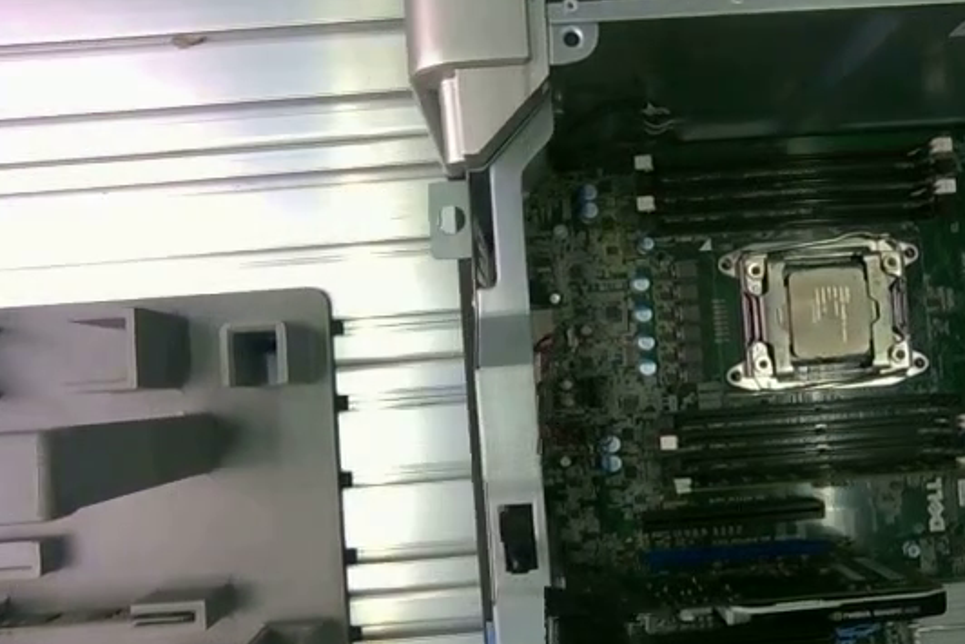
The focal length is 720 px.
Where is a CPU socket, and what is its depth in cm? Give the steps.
Pixel: (824, 302)
Endpoints: (745, 319), (906, 306)
Span in pixels = sqrt((906 - 745)**2 + (319 - 306)**2) = 162 px
Real span ~ 8.2 cm
Depth = focal length * real span / span in pixels = 720 * 8.2 / 162 = 36.4 cm
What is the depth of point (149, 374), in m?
0.337
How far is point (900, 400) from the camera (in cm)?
35.8
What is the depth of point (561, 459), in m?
0.353
